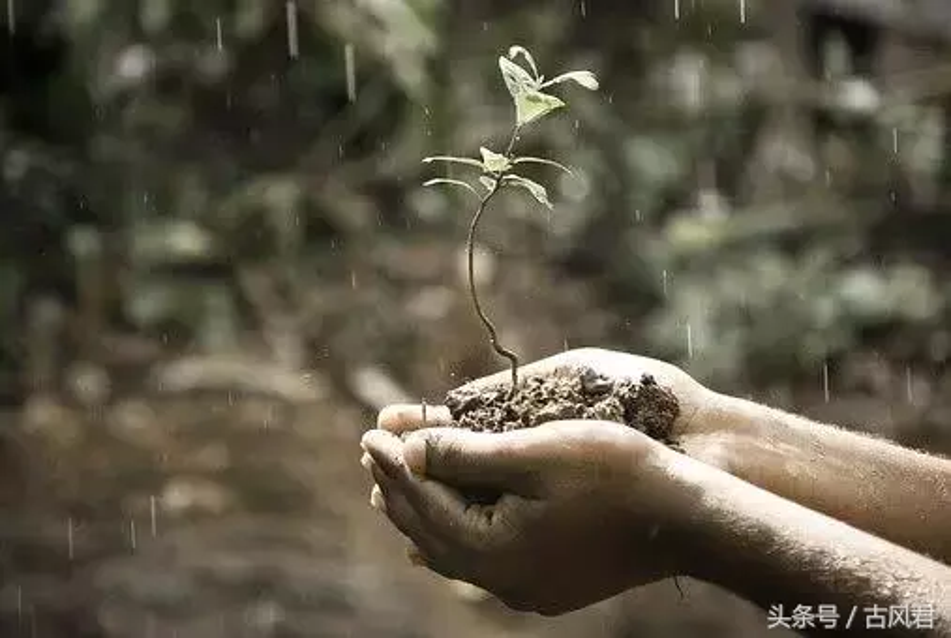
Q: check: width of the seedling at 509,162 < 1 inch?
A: No
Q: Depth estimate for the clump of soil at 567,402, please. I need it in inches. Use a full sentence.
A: Along the camera's viewing axis, the clump of soil at 567,402 is 34.1 inches out.
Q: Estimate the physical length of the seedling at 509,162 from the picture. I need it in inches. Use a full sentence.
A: Taking its longest dimension, the seedling at 509,162 measures about 6.5 inches.
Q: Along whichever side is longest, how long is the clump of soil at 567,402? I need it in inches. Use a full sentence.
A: The longest side of the clump of soil at 567,402 is approximately 4.4 inches.
